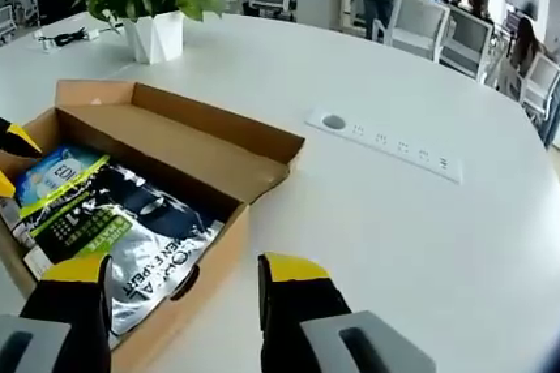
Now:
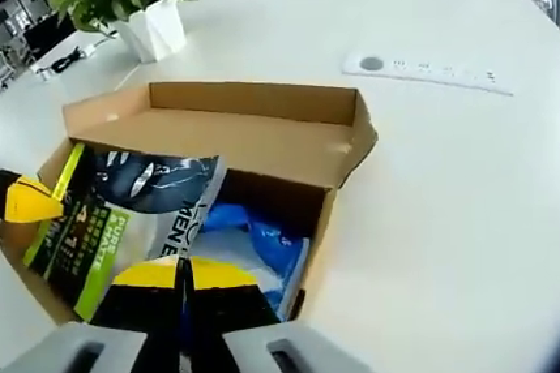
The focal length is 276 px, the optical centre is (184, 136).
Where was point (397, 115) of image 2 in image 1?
[338, 170]
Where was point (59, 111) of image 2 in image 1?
[54, 82]
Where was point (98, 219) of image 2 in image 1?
moved
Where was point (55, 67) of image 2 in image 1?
[57, 39]
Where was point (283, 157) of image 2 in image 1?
[220, 172]
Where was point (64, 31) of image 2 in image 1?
[75, 9]
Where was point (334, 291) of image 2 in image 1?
[235, 294]
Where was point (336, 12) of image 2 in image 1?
[323, 68]
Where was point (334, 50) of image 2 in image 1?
[306, 101]
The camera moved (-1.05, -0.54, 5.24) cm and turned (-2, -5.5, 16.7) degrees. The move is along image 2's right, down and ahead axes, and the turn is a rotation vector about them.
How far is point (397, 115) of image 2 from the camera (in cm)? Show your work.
Same point in image 1: (338, 170)
Lens distortion: too large to triangulate
Depth by eye ≈ 25.1 cm
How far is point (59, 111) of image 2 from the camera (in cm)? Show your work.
Same point in image 1: (54, 82)
Lens distortion: too large to triangulate
Depth by eye ≈ 65.5 cm
